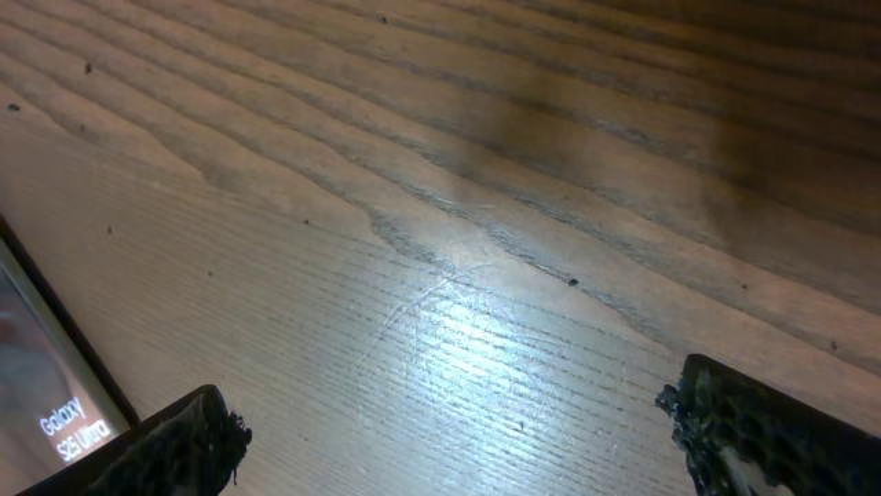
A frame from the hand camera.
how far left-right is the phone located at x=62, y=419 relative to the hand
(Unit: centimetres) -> 22.9 centimetres left
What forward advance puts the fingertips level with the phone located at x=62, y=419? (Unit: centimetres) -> 12.9 centimetres
